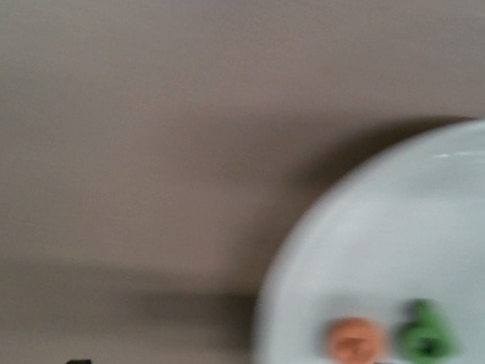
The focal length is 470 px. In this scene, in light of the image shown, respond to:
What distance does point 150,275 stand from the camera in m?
0.216

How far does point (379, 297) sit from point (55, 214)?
150 millimetres

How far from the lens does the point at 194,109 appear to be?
0.196m

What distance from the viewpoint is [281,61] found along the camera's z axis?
19.1 centimetres

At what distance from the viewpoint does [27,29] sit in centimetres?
18.8

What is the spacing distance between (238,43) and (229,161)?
4.8 centimetres

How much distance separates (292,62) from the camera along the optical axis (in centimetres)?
19.2

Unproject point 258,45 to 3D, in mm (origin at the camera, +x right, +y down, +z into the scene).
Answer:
(7, -54, 190)

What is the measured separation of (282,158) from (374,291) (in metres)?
0.076

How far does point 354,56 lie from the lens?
0.191 metres

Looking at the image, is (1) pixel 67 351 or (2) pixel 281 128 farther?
(1) pixel 67 351

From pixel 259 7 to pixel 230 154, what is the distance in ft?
0.194

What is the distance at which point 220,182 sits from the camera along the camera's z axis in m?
0.205

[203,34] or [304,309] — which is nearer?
[203,34]

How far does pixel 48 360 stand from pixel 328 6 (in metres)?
0.204

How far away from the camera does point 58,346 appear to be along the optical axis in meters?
0.225

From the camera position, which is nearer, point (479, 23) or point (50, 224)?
point (479, 23)

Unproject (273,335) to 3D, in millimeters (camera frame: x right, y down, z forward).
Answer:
(13, 66, 200)

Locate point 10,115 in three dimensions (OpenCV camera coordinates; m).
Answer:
(-0.094, -0.027, 0.197)

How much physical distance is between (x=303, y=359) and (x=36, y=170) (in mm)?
146

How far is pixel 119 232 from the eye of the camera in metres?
0.210
